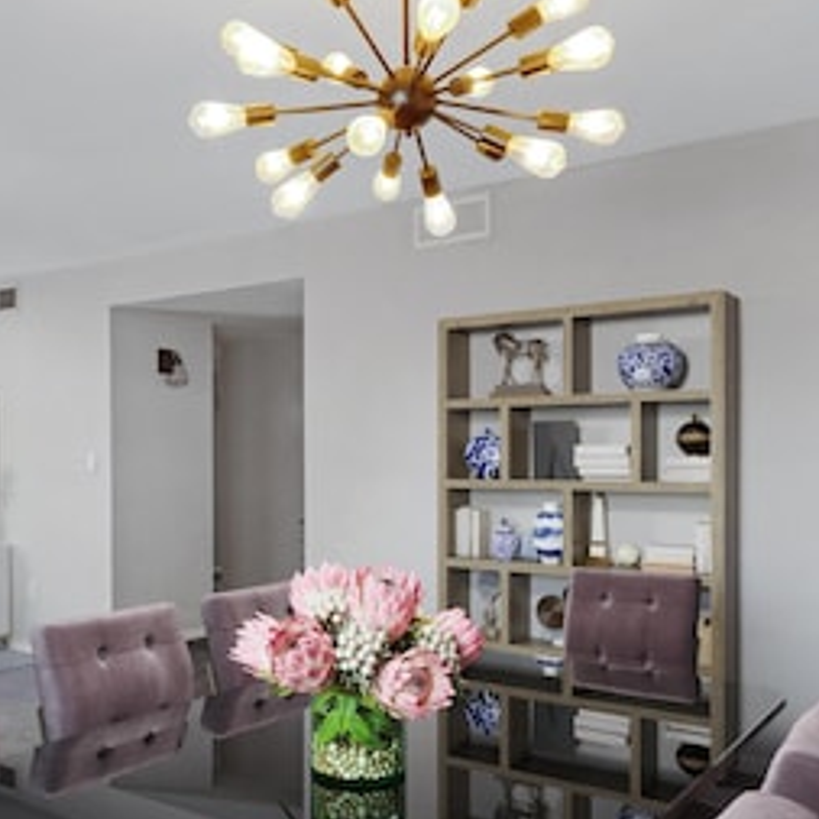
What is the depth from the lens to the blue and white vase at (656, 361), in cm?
372.8
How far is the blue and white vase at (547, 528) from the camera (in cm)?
392.8
